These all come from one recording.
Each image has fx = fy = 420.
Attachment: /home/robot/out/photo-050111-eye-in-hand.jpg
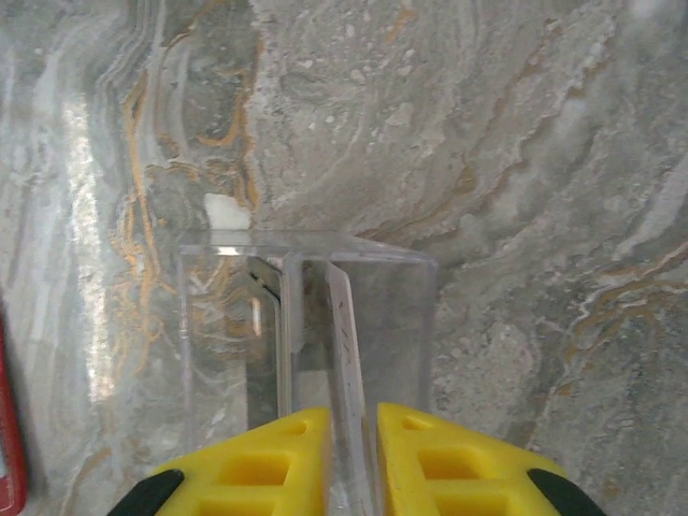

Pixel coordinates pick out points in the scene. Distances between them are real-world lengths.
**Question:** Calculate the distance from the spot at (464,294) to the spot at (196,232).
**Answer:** roughly 10.5 centimetres

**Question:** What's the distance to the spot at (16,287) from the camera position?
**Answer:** roughly 16.1 centimetres

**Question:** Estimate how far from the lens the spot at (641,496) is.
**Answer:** roughly 17.1 centimetres

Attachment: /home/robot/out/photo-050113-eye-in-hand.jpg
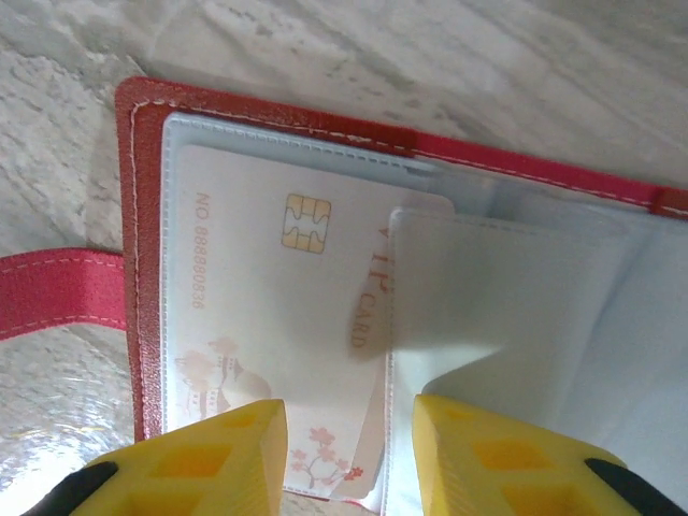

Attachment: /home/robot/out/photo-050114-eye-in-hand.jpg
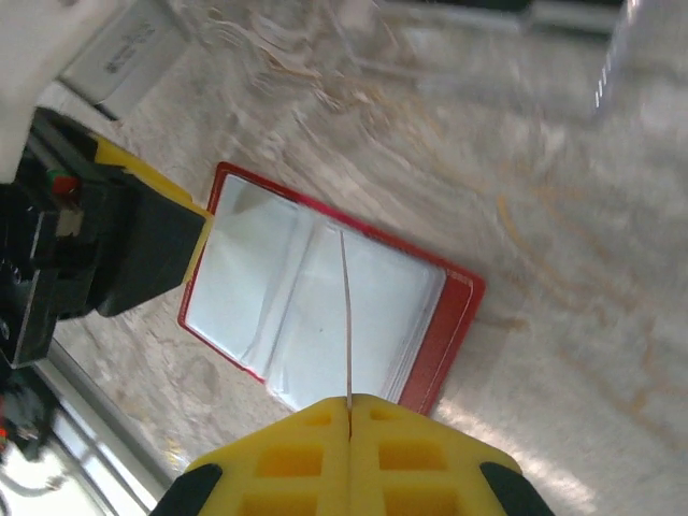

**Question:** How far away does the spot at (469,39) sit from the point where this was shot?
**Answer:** roughly 16.5 centimetres

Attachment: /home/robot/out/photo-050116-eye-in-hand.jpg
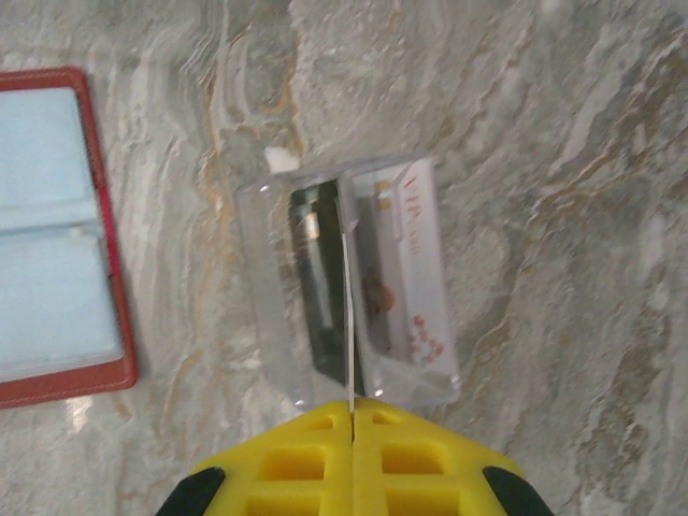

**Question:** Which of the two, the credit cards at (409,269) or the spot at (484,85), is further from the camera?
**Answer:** the spot at (484,85)

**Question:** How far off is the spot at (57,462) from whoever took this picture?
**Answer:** roughly 21.6 centimetres

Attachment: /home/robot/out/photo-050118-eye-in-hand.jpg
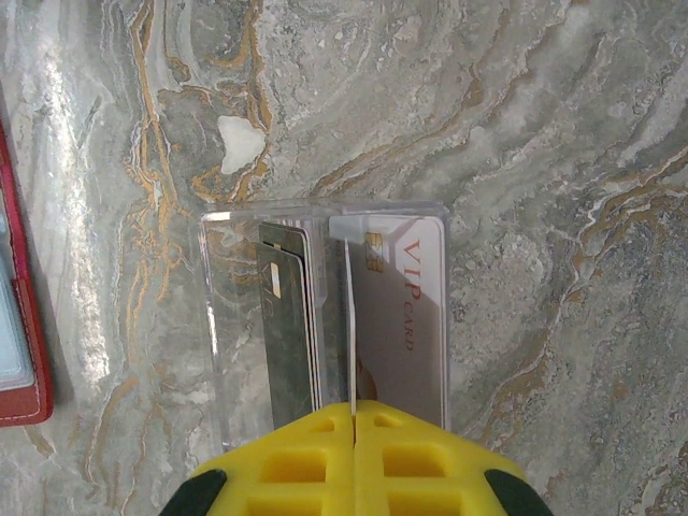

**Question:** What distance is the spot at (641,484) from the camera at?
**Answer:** roughly 18.8 centimetres

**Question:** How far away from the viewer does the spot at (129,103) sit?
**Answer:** roughly 15.5 centimetres

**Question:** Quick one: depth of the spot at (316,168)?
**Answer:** roughly 16.1 centimetres

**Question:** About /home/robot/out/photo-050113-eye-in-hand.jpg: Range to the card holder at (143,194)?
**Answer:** roughly 8.8 centimetres

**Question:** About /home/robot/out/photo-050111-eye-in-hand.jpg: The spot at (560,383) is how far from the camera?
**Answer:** roughly 16.5 centimetres

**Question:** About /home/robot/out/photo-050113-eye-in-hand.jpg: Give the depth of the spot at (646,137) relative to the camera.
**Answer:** roughly 7.4 centimetres

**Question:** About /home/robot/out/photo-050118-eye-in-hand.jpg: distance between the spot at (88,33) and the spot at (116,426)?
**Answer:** roughly 15.5 centimetres

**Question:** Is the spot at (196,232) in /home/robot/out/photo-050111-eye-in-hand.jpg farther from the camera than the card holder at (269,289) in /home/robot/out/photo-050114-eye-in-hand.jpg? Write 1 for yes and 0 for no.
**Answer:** 0

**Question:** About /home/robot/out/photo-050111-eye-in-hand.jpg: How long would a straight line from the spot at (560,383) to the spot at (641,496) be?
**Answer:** roughly 6.1 centimetres

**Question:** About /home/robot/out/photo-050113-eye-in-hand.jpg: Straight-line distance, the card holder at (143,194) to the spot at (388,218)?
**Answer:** roughly 5.2 centimetres

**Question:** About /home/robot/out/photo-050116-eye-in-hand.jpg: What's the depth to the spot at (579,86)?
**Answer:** roughly 23.1 centimetres

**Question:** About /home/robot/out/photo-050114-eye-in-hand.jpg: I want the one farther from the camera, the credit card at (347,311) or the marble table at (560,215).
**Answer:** the credit card

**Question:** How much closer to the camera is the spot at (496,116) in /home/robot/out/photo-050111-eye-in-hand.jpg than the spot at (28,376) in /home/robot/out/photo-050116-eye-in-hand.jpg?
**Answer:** 5.2 centimetres

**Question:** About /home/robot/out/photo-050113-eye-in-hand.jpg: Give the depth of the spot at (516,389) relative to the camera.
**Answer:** roughly 8.9 centimetres

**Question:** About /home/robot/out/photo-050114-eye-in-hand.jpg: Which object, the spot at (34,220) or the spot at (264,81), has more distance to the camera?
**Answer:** the spot at (264,81)

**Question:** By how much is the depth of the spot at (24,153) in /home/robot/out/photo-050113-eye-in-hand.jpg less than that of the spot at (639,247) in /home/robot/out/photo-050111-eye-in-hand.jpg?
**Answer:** 6.5 centimetres

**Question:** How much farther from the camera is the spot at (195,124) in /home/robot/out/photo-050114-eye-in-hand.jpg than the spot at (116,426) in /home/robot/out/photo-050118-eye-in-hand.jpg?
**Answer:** 7.2 centimetres

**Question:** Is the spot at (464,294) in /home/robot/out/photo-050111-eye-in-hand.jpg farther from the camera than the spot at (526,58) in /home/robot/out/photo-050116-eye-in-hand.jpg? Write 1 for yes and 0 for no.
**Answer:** 0

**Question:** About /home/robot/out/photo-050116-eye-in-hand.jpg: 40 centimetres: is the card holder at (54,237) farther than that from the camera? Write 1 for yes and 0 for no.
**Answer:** 0

